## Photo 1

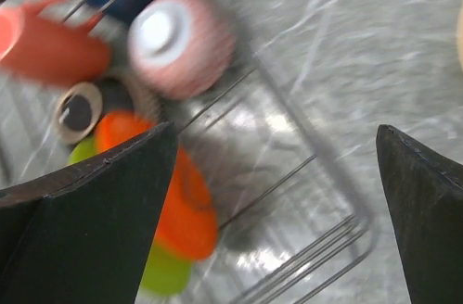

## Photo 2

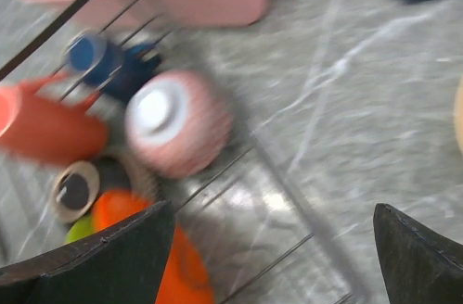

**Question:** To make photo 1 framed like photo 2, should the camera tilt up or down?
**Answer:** up

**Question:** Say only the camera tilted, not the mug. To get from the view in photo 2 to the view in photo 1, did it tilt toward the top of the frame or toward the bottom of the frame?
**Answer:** toward the bottom of the frame

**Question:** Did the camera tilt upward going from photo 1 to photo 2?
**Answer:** yes

